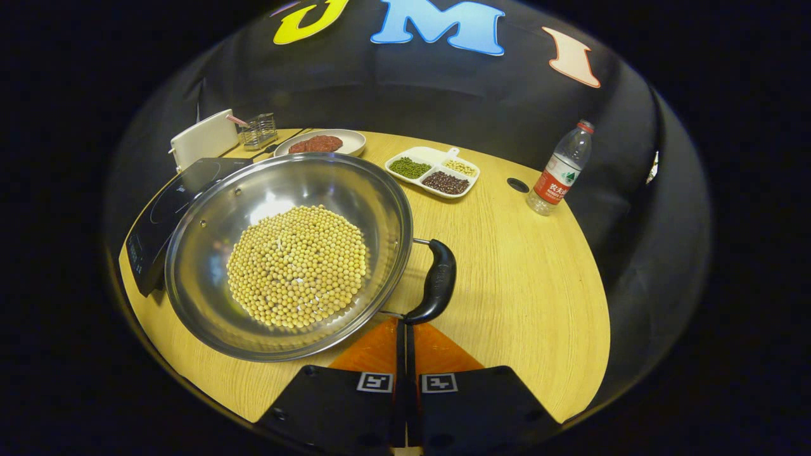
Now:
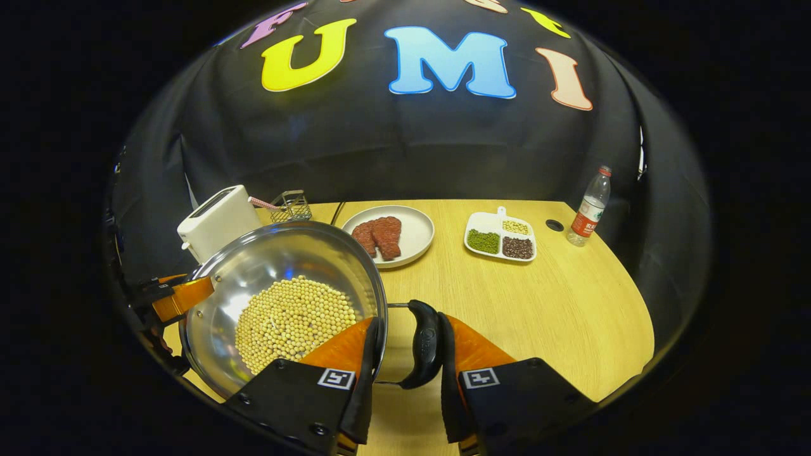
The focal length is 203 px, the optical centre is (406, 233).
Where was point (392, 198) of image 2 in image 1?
[355, 129]
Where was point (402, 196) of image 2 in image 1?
[366, 128]
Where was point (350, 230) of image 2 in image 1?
[293, 147]
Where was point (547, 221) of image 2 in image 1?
[510, 180]
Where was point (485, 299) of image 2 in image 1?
hidden
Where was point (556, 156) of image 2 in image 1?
[543, 120]
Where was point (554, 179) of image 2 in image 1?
[536, 143]
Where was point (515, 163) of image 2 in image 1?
[490, 116]
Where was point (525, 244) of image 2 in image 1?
[460, 183]
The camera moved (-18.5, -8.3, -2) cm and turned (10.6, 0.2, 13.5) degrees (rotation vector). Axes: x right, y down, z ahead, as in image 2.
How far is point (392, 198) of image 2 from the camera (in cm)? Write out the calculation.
Same point in image 1: (355, 129)
Lens distortion: too large to triangulate
Depth ≈ 63.9 cm
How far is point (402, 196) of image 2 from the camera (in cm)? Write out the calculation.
Same point in image 1: (366, 128)
Lens distortion: too large to triangulate
Depth ≈ 63.2 cm
